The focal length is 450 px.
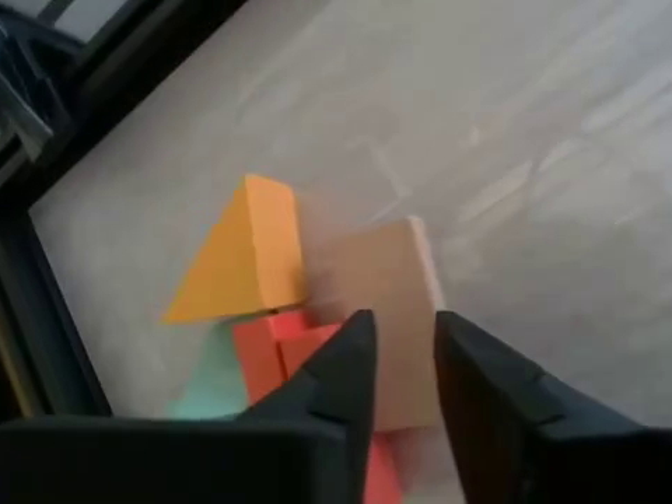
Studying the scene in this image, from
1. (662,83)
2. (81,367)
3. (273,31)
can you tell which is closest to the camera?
(662,83)

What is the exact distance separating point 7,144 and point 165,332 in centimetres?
11.1

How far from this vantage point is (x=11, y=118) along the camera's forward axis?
18.2 centimetres

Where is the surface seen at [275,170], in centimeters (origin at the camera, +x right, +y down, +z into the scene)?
(-2.3, -3.1, 17.3)

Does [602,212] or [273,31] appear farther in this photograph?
[273,31]

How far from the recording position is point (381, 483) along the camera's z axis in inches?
5.64

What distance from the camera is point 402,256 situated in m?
0.143

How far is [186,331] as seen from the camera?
0.614 feet

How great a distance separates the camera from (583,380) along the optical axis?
0.131m

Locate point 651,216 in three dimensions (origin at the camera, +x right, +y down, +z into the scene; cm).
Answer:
(9.0, -1.0, 12.5)

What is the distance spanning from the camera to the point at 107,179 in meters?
0.205

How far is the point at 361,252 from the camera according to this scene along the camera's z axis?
150 mm

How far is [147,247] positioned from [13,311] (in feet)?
0.224

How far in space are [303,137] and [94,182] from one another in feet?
0.347

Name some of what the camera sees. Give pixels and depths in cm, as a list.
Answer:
- red block (272,349): 13.4 cm
- tan block (380,280): 14.7 cm
- orange wedge (248,251): 13.9 cm
- mint block (207,389): 18.0 cm

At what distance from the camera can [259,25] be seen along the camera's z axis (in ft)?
0.578

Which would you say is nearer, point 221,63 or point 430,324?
point 430,324

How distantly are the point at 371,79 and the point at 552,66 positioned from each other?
0.058 metres
